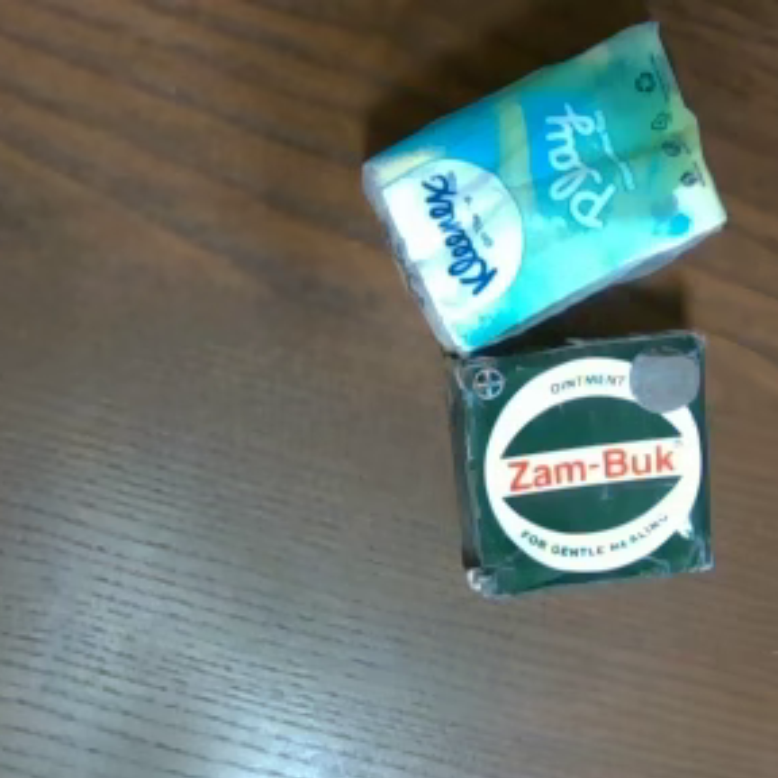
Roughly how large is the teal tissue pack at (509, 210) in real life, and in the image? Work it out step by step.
Physical size ≈ 7.6 cm
Opposite edges: (401, 261), (695, 124)
Apparent size = √((695 − 401)² + (261 − 124)²) = 324 px
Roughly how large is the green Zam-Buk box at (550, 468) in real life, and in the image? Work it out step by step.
Physical size ≈ 6.3 cm
Opposite edges: (461, 479), (705, 450)
Apparent size = √((705 − 461)² + (479 − 450)²) = 246 px
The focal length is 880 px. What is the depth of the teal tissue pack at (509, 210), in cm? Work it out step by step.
Distance = focal length × physical size / apparent size = 880 × 7.6 / 324 = 20.6 cm
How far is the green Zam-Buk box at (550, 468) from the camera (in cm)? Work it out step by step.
Distance = focal length × physical size / apparent size = 880 × 6.3 / 246 = 22.5 cm
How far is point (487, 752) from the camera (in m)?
0.265
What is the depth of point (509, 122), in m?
0.201
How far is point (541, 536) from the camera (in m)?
0.227
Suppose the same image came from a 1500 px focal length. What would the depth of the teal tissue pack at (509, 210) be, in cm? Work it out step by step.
Distance = focal length × physical size / apparent size = 1500 × 7.6 / 324 = 35.2 cm
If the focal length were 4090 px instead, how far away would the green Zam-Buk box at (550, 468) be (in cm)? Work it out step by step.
Distance = focal length × physical size / apparent size = 4090 × 6.3 / 246 = 104.7 cm
